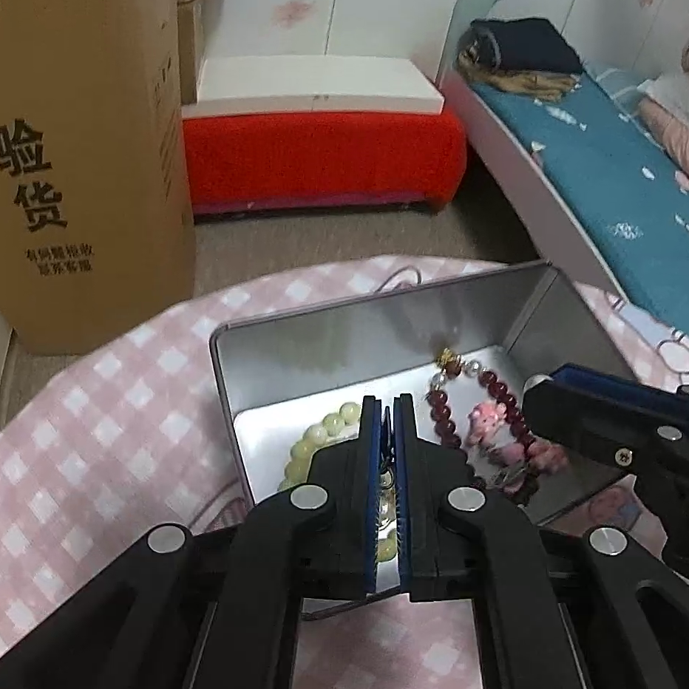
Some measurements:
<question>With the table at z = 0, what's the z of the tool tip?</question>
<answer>2.8 inches</answer>
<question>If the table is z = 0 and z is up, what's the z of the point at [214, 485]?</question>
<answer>0.0 inches</answer>
